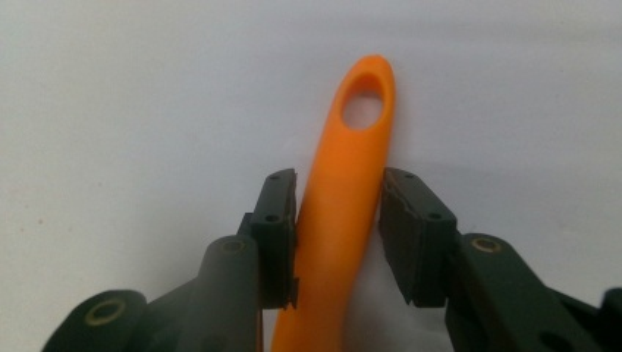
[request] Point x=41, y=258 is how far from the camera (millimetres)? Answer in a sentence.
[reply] Point x=41, y=258 appears at a camera distance of 126 mm.
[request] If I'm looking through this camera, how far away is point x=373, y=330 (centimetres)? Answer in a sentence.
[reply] The depth of point x=373, y=330 is 10.1 cm.
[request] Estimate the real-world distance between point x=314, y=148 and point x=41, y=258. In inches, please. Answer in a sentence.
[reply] Going straight from point x=314, y=148 to point x=41, y=258 covers 4.6 in.
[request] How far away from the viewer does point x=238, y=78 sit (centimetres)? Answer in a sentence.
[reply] In camera coordinates, point x=238, y=78 has a depth of 14.0 cm.
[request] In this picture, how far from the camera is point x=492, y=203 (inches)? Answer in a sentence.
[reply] In camera coordinates, point x=492, y=203 has a depth of 4.1 in.
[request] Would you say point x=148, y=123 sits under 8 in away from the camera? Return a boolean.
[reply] true
